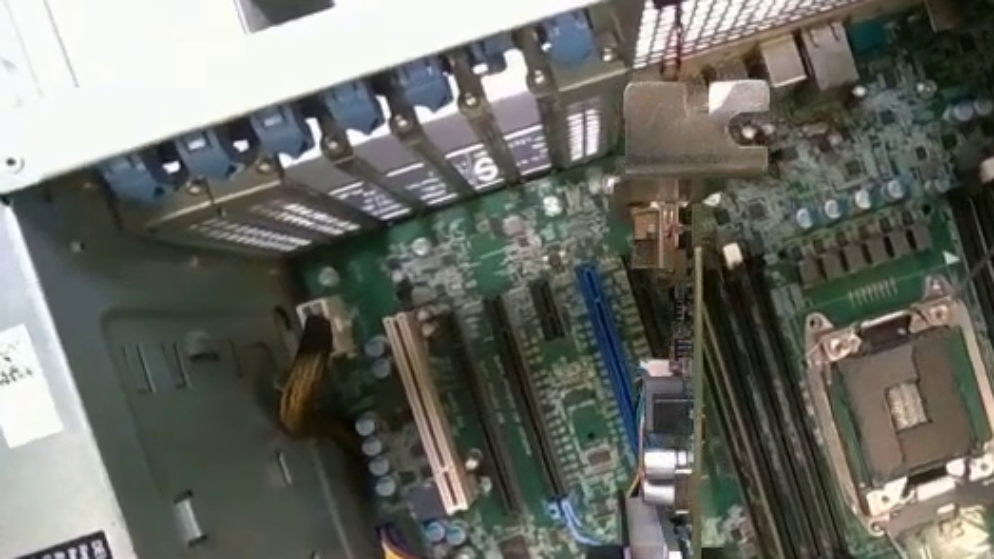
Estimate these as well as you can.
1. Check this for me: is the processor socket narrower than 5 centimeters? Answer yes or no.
no
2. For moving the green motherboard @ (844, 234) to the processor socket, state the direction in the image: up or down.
down
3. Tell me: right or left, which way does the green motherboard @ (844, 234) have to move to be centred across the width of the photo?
left
